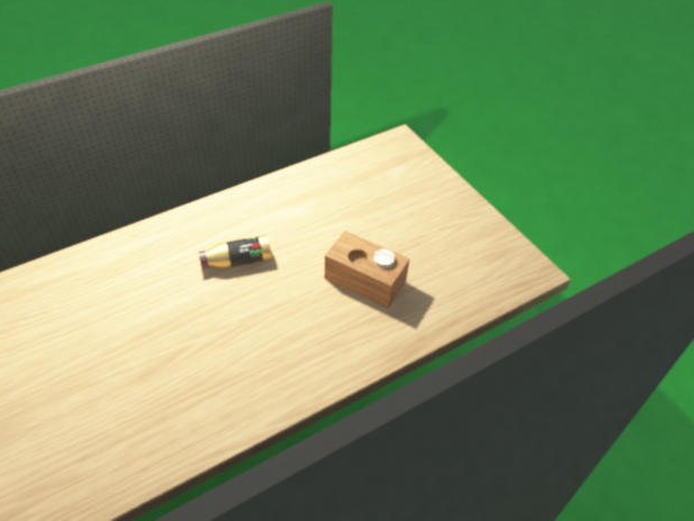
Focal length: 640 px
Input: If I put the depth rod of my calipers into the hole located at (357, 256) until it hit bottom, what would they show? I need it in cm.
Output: ~1.5cm
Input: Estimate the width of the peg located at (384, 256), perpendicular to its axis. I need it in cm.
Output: ~3.3cm
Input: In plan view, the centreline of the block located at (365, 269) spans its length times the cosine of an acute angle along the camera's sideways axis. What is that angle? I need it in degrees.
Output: ~30 degrees
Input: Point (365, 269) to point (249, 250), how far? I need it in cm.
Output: ~20.4cm
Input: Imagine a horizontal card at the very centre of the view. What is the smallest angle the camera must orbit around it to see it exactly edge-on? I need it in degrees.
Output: ~49 degrees
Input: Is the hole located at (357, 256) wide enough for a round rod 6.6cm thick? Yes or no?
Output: No
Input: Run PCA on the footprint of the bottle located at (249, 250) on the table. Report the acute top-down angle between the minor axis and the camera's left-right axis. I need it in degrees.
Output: ~72 degrees
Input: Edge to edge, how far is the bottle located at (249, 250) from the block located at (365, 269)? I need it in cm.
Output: ~9.6cm
